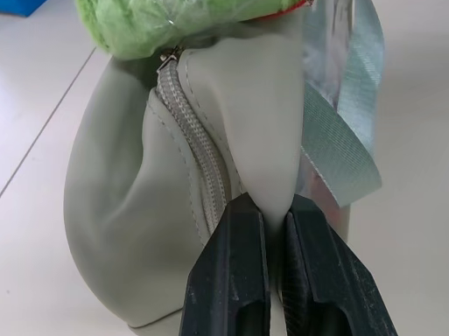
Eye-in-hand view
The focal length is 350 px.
**The spot at pixel [160, 192] or the spot at pixel [359, 294]: which one is nearer the camera?**
the spot at pixel [359, 294]

**What's the depth to the spot at pixel [98, 187]? I need it in centimetres.**
10.4 cm

**depth from camera for the green pouch near [147, 256]
I need it in centimetres.**
10.6 cm

**depth of the spot at pixel [195, 4]
I need it in centimetres.**
8.6 cm

**What's the distance to the spot at pixel [74, 72] from the camera position? I need it in centimetres.**
36.3 cm

**Give the 3D distance separating the green pouch near [147, 256] and the spot at pixel [195, 4]. I need it in centimetres.**
7.3 cm

